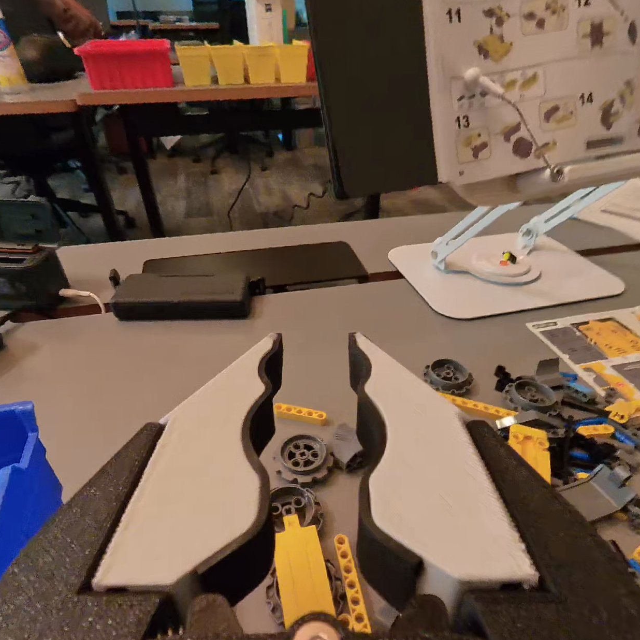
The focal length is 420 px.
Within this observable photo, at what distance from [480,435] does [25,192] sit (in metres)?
3.31

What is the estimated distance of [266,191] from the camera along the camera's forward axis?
309.8 centimetres

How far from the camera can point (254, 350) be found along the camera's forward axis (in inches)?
4.80

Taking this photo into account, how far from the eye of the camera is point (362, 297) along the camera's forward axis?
17.70 inches

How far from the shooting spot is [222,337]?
389 millimetres

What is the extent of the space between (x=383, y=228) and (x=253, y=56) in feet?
3.82

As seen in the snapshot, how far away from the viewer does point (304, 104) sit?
5.845ft

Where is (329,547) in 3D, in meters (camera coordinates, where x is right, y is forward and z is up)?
(0.005, 0.219, -0.129)

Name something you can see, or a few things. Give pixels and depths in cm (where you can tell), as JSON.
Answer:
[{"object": "grey table", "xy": [145, 368], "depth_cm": 35.2}, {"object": "yellow panel", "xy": [303, 578], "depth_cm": 18.6}, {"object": "short yellow beam", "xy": [301, 413], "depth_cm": 29.6}, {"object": "grey toothed wheel", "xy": [302, 457], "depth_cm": 25.6}, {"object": "long yellow beam", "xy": [352, 583]}, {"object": "black power brick", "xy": [180, 295], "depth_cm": 40.7}]

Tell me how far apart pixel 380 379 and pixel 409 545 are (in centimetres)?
5.0

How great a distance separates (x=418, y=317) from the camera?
0.42m

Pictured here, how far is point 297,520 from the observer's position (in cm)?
21.3

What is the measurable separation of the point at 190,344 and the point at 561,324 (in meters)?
0.35

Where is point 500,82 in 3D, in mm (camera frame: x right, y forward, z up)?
(119, 301, 152)

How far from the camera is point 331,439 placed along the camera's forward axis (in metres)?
0.28
